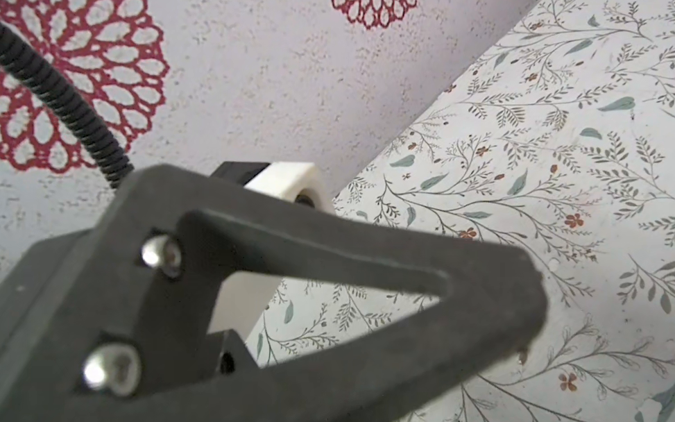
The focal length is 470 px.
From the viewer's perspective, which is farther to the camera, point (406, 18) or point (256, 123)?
point (406, 18)

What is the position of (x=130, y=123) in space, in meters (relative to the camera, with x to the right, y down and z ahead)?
(-0.217, -0.088, 0.521)

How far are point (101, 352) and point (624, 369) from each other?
30.0 centimetres

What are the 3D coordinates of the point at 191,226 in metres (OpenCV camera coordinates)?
(-0.027, 0.003, 0.090)

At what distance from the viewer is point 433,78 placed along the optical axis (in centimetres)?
67.0

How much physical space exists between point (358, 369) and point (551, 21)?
61.3 cm

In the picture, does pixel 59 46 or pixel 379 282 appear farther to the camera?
pixel 59 46

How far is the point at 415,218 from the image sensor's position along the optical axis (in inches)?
18.22

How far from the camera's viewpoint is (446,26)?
64.9 centimetres

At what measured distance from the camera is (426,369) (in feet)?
0.215

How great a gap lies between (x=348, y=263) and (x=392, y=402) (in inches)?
1.02

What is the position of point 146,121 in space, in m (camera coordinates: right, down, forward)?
(-0.204, -0.090, 0.528)

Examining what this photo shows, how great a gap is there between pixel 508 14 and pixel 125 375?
0.750 metres

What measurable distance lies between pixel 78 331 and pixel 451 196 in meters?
0.416

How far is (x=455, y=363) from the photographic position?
0.221 feet

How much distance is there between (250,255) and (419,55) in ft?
1.991

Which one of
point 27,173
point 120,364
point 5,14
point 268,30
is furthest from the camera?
point 268,30

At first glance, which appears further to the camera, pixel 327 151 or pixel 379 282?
pixel 327 151

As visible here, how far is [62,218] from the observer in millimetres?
523

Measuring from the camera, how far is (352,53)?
60.1cm

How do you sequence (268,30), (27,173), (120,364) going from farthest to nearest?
(268,30)
(27,173)
(120,364)

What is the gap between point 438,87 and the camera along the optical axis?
0.681m

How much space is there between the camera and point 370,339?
68 millimetres
